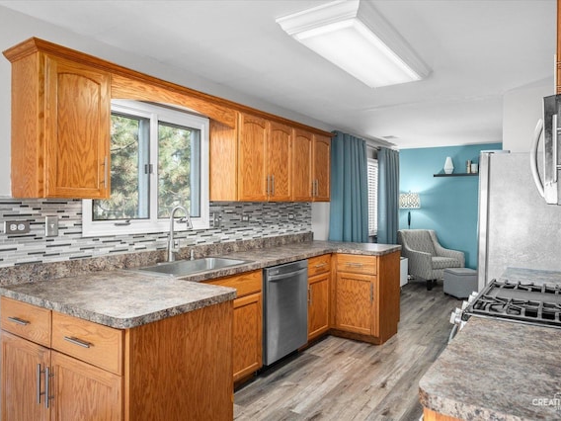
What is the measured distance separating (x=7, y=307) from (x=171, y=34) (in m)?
1.74

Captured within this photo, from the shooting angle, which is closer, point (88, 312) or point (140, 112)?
point (88, 312)

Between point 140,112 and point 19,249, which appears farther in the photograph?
point 140,112

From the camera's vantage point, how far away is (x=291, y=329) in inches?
129

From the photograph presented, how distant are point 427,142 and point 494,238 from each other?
4229 mm

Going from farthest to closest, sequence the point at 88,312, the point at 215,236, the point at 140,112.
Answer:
the point at 215,236, the point at 140,112, the point at 88,312

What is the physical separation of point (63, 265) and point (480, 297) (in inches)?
86.8

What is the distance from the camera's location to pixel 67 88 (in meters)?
2.11

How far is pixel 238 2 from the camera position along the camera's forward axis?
202cm

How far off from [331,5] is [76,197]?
1.64 meters

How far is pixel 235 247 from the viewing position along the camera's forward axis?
3.59m

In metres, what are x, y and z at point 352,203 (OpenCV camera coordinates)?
(0.92, -0.09, 5.13)

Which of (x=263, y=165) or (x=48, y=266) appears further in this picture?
(x=263, y=165)

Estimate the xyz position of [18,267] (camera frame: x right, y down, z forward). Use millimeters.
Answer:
(-1386, 300, 2164)

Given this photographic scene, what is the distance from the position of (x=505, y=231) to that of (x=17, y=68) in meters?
3.00

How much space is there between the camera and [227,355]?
2024 millimetres

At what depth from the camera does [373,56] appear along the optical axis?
8.23 ft

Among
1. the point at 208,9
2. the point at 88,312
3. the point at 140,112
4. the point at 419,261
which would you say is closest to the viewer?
the point at 88,312

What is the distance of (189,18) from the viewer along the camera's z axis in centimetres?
220

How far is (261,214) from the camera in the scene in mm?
3975

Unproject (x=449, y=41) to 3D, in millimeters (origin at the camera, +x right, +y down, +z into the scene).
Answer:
(1041, -1041, 2441)

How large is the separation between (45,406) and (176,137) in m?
1.98

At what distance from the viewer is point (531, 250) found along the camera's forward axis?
8.21 feet
